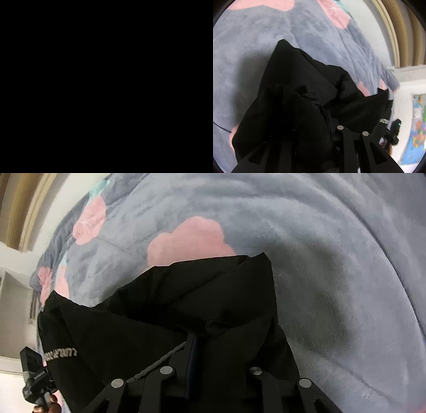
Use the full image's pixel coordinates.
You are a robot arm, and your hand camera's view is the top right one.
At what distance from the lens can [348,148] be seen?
0.05 metres

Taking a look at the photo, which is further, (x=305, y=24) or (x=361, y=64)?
(x=361, y=64)

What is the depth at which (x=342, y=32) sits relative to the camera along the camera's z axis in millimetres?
269

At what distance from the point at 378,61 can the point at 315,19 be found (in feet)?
2.14

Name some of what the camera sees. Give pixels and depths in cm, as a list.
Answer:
- black garment (295,85): 11.3 cm

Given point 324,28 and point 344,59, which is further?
point 344,59

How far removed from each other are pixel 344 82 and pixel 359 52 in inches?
12.03

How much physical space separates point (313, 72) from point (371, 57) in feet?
1.84

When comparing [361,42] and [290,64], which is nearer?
[290,64]

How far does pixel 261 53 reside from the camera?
92 millimetres

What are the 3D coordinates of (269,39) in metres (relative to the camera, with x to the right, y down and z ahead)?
(-0.079, -0.081, 0.099)

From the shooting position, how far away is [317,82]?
0.14m

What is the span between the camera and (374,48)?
0.53m

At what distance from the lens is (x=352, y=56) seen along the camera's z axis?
304mm

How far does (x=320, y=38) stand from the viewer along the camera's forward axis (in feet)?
0.57

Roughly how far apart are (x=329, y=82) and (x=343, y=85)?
0.04 m

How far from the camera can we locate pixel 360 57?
0.37 metres

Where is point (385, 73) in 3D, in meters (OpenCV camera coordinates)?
(0.651, -0.159, 0.585)
